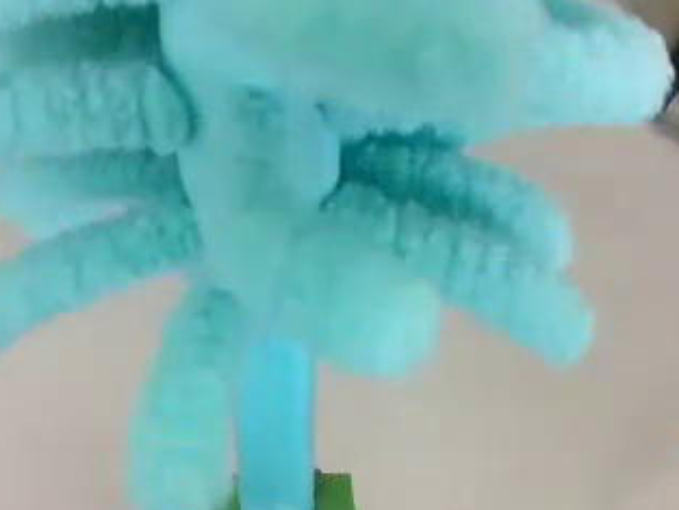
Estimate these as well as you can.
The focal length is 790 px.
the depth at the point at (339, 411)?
approximately 43.0 cm
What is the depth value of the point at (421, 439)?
approximately 47.5 cm
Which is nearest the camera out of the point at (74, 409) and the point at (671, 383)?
the point at (74, 409)
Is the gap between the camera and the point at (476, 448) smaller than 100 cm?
yes
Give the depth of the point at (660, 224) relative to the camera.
approximately 46.6 cm
